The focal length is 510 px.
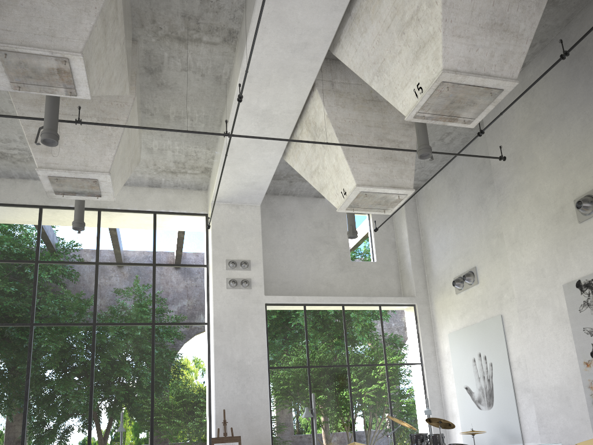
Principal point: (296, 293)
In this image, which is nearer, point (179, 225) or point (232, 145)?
point (232, 145)

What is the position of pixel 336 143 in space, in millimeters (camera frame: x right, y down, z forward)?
(733, -2729, 9267)

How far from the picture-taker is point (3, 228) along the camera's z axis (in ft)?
93.9

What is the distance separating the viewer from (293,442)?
3236 centimetres

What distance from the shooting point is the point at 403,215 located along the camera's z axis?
52.1 feet

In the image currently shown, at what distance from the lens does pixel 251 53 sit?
7.39 m

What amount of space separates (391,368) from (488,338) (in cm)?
2134

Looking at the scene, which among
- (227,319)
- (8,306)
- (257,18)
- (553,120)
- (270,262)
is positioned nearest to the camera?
(257,18)

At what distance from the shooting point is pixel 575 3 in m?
9.09

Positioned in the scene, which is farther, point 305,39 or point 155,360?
point 155,360

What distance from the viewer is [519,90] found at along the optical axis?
1081 centimetres

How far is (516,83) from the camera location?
7.01m

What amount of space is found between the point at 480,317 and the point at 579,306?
11.9 ft

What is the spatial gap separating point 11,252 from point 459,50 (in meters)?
28.0

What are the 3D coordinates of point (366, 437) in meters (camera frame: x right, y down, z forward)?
(4.35, 8.92, 31.44)

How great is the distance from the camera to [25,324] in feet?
42.3

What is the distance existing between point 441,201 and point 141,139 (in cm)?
834

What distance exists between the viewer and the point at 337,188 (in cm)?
1018

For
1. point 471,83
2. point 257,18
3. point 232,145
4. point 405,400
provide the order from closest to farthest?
1. point 471,83
2. point 257,18
3. point 232,145
4. point 405,400

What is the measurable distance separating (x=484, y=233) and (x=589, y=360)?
458 centimetres

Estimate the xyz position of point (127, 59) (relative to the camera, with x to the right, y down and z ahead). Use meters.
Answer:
(-2.57, -3.54, 7.72)

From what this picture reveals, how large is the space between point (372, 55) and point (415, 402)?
96.8 feet

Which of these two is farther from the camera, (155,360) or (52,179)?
(155,360)
